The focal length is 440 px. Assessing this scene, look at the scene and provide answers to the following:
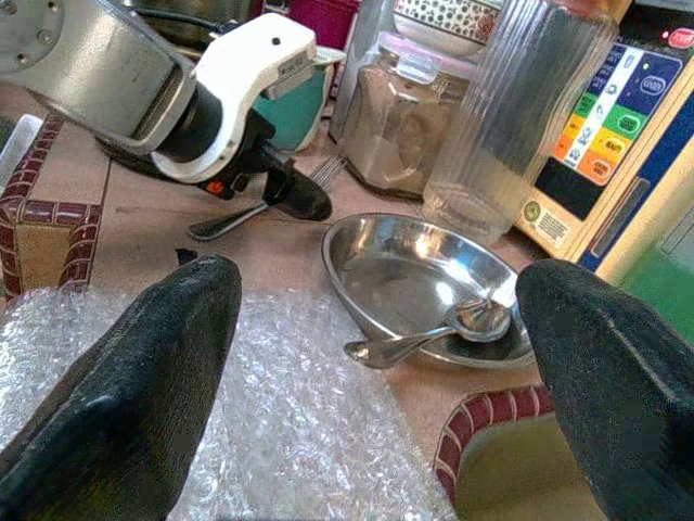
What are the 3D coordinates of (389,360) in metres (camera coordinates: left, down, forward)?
(-0.022, 0.055, 0.223)

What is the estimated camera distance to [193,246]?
0.291 m

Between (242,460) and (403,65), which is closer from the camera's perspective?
(242,460)

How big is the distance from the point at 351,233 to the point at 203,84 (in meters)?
0.140

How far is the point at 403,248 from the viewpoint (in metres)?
0.345

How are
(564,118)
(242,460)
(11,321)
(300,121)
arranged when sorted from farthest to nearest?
(300,121), (564,118), (11,321), (242,460)

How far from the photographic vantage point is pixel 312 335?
228mm

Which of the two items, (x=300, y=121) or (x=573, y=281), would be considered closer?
(x=573, y=281)

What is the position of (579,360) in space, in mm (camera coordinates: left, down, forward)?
(-41, 19, 76)

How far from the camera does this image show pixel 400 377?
239 millimetres

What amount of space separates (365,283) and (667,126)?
0.244 meters

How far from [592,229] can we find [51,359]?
1.238ft

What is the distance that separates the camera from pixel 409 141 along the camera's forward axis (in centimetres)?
41.8

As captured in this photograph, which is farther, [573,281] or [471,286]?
[471,286]

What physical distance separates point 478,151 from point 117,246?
0.300 m

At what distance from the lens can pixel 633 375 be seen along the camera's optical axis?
2.47 inches

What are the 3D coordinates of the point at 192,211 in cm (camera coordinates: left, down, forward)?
(11.7, -3.3, 32.9)

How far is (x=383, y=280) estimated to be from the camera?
32.0 centimetres

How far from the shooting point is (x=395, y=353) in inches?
8.87

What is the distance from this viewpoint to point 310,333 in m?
0.230

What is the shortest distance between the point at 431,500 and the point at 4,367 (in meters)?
0.177

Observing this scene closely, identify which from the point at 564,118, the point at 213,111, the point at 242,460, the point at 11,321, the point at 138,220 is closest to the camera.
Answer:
the point at 242,460

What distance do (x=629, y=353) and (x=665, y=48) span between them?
35.5cm
